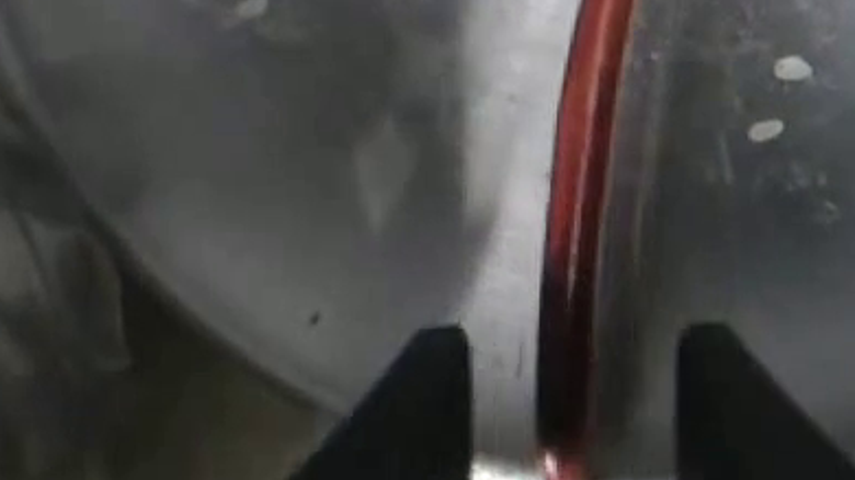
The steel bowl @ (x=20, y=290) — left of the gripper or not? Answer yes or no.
yes

